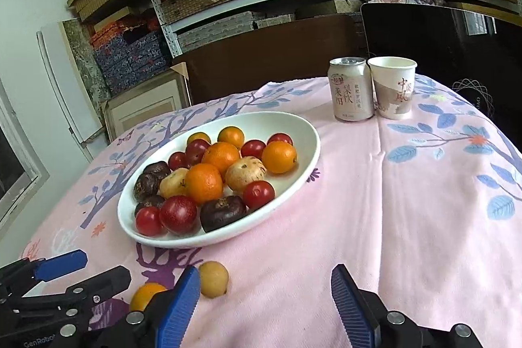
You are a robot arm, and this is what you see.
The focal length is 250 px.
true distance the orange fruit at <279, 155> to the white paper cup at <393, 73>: 19.4 cm
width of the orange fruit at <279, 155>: 3.7 cm
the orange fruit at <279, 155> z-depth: 25.2 cm
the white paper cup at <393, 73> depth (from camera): 26.0 cm
